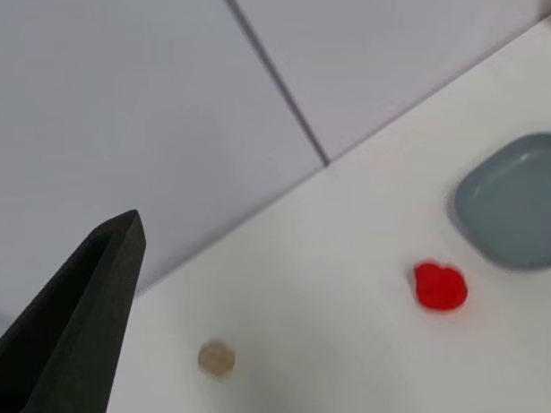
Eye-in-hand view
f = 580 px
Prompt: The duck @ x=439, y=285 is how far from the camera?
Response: 51.6 cm

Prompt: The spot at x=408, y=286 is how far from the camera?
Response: 55.3 cm

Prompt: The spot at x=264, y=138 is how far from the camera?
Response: 63.8 cm

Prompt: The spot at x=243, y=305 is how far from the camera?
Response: 63.3 cm

